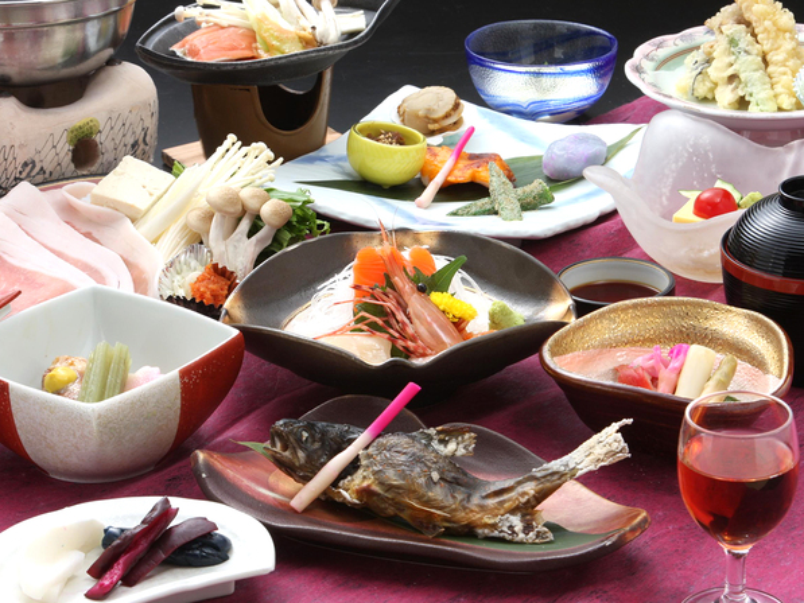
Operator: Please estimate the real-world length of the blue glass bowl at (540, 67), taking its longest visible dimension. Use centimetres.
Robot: Approx. 13.1 cm.
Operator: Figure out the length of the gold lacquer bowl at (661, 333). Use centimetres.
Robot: Approx. 13.1 cm.
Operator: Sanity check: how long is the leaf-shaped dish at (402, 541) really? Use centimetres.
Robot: Approx. 22.3 cm.
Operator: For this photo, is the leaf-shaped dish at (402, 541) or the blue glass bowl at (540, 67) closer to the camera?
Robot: The leaf-shaped dish.
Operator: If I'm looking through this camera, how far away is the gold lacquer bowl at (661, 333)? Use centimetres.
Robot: Approx. 84.1 cm.
